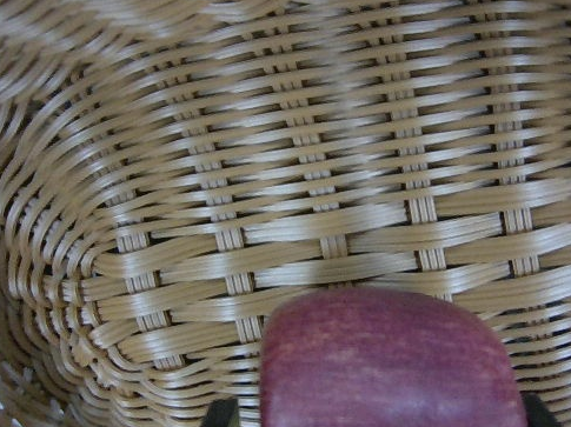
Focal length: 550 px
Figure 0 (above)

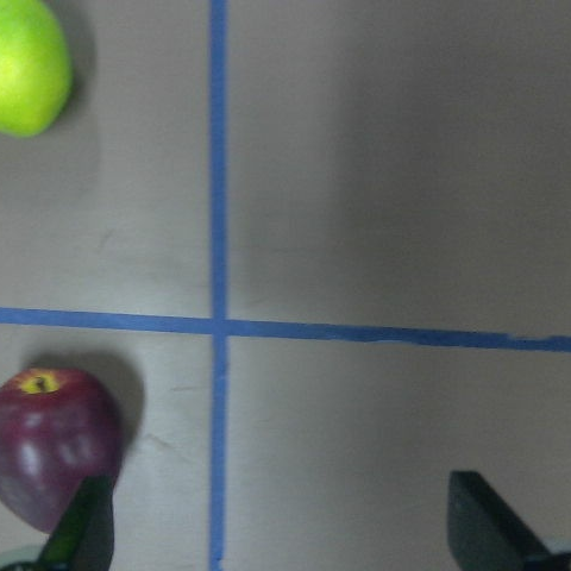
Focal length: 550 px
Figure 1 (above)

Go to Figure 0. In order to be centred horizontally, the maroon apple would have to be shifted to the left.
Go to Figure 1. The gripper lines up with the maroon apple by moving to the left.
